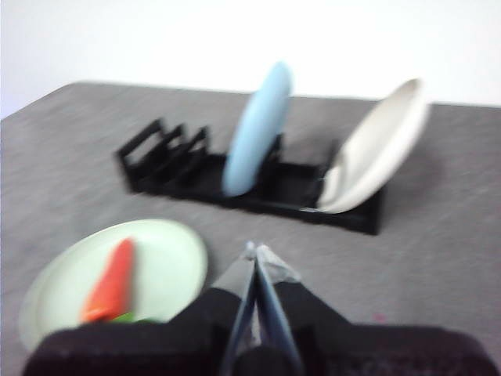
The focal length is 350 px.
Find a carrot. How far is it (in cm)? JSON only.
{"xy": [108, 301], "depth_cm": 37.7}
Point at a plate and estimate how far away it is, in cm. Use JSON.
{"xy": [169, 251], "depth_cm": 46.8}
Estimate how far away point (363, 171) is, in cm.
46.4
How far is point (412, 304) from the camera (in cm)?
38.1
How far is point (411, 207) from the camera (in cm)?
49.6
